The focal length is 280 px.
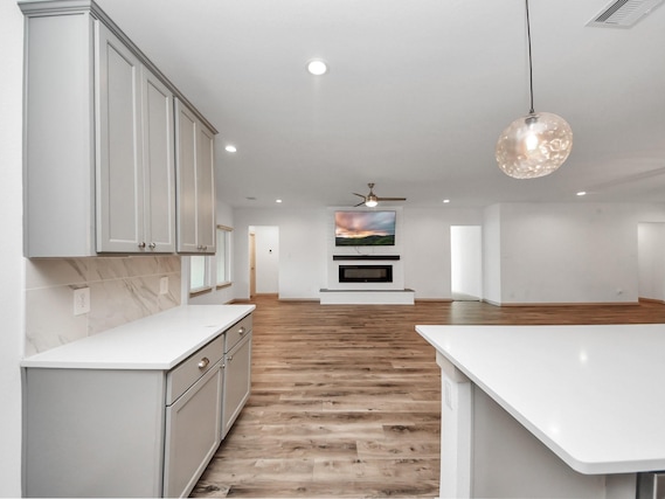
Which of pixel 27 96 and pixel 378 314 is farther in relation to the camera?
pixel 378 314

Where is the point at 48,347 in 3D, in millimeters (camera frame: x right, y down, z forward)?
(-1363, 470, 1347)

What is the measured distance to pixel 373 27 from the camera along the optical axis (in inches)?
62.9

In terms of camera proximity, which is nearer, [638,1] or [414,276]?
[638,1]

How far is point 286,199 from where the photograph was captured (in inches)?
267

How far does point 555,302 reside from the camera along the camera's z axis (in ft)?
24.2

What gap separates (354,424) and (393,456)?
0.40 metres

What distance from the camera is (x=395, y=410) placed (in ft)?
7.91

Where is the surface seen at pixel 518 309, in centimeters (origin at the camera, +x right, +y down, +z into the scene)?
(452, 145, 697)

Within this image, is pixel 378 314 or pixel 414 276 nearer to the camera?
pixel 378 314

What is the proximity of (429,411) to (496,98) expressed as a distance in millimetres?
2687

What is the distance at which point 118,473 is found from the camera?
1.22 meters

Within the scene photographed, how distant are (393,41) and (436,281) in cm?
726

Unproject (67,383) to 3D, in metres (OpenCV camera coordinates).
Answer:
(-1.16, 0.59, 1.23)

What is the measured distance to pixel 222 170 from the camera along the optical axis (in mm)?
4383

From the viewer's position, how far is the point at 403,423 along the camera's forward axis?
223 centimetres

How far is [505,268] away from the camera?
7.33 m

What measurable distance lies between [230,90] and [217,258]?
18.1 ft

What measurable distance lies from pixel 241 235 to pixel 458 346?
7527 millimetres

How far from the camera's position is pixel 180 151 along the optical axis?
1.88 m

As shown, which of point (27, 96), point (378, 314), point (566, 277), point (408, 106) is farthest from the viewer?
point (566, 277)

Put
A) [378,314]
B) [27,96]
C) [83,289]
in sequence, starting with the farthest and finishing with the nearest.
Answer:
1. [378,314]
2. [83,289]
3. [27,96]

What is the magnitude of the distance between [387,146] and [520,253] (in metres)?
5.84
